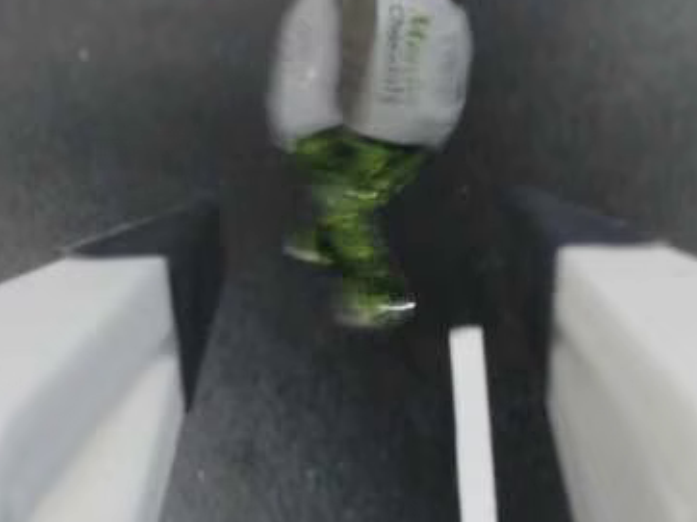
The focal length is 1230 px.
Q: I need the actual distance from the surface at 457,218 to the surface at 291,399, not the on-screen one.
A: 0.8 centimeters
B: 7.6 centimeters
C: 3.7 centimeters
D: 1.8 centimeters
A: B
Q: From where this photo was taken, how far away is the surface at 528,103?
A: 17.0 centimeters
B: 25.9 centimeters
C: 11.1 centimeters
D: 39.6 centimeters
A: D
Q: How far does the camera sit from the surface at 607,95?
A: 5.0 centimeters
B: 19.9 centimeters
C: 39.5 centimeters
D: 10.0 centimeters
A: C
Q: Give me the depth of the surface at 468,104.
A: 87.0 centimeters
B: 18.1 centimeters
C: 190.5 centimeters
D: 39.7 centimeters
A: D
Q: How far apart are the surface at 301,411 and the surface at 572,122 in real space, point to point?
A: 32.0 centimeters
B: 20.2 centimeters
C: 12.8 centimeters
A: C
